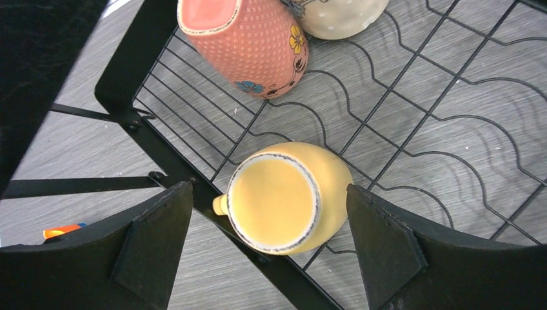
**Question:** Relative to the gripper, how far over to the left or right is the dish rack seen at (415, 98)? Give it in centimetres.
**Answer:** 12.9 right

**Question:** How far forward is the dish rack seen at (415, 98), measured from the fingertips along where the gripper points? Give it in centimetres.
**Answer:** 11.7

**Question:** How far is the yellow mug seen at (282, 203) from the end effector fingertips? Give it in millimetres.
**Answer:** 12

